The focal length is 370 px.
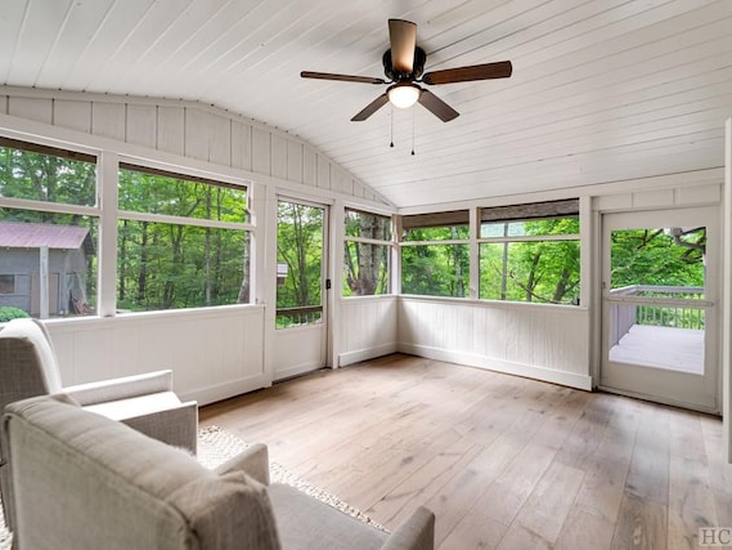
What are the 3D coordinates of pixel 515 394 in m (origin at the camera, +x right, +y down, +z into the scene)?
(1.51, 1.20, 3.71)

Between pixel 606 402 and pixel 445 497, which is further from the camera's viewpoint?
pixel 606 402

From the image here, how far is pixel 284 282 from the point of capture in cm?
415

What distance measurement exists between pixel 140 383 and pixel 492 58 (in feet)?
9.99

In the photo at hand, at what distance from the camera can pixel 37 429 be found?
0.65 metres

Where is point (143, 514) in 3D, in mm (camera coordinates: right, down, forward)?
(-282, 304, 475)

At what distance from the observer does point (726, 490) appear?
2133 mm

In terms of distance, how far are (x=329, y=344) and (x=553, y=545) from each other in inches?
126

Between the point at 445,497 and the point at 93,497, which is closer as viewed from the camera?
the point at 93,497

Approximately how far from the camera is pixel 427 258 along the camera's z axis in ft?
17.6

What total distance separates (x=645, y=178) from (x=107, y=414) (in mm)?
4599

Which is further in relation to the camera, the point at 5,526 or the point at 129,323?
the point at 129,323

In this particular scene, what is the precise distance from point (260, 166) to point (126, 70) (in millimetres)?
1432

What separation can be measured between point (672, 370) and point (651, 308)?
599mm

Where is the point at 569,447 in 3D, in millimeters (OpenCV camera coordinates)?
(1458, 1235, 2632)

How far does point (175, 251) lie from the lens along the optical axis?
326cm

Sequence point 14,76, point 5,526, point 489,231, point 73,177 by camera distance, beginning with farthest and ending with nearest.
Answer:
1. point 489,231
2. point 73,177
3. point 14,76
4. point 5,526

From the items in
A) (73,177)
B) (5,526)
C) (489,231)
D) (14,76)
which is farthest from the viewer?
(489,231)

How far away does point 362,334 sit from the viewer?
4974 mm

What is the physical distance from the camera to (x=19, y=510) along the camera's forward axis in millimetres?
722

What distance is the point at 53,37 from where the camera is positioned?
1955mm

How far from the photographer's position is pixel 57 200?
265 centimetres

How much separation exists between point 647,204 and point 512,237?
1347mm
